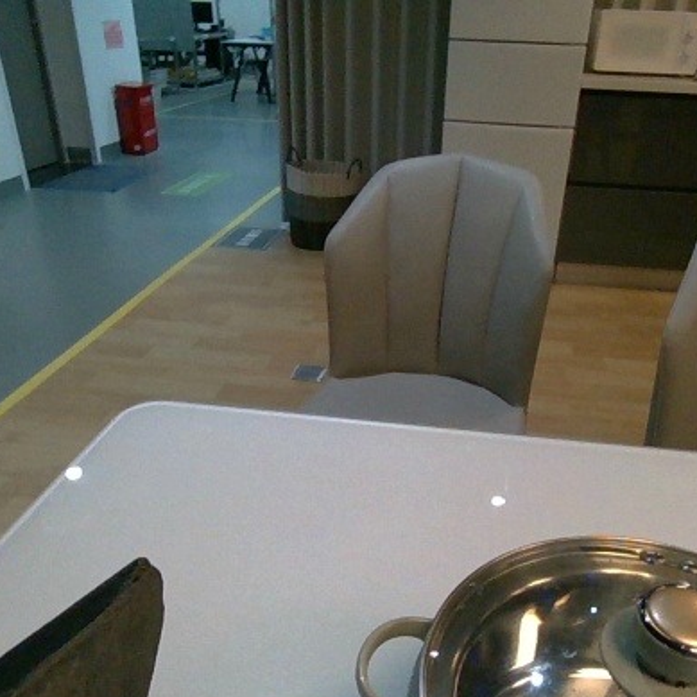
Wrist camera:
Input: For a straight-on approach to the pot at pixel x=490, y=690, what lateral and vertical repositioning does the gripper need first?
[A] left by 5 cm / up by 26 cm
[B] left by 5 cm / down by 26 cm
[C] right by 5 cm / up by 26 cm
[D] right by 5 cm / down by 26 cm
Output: [D]
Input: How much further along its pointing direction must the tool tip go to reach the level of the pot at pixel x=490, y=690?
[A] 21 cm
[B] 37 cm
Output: [A]
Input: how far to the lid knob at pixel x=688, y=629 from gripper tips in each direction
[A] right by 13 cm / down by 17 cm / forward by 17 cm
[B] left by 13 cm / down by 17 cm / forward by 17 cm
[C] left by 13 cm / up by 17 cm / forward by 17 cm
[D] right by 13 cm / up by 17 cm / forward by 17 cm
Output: [A]
